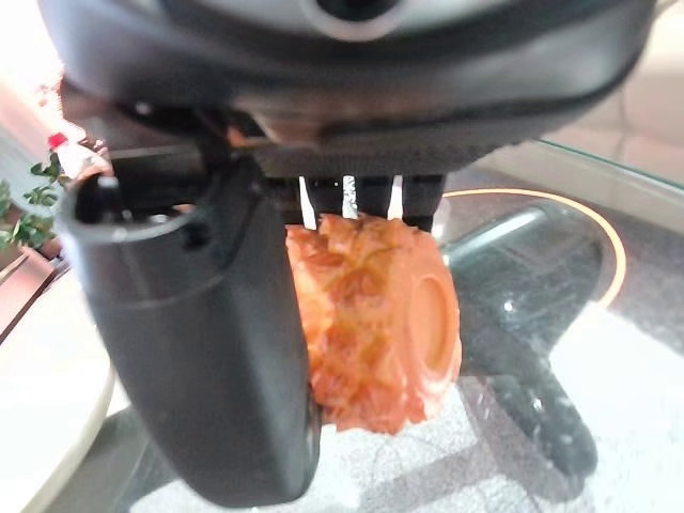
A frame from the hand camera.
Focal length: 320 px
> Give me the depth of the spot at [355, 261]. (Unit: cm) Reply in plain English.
I'd say 9.7 cm.
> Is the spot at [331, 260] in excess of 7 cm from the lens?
yes
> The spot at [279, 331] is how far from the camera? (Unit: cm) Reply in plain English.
The depth is 6.1 cm.
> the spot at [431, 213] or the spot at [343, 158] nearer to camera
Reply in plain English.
Going with the spot at [343, 158].
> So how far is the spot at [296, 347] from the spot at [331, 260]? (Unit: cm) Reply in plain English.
The distance is about 3.7 cm.
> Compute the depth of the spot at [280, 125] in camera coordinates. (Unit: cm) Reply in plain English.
The spot at [280, 125] sits about 5.2 cm away.
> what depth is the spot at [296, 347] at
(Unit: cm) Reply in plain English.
I'd say 6.8 cm.
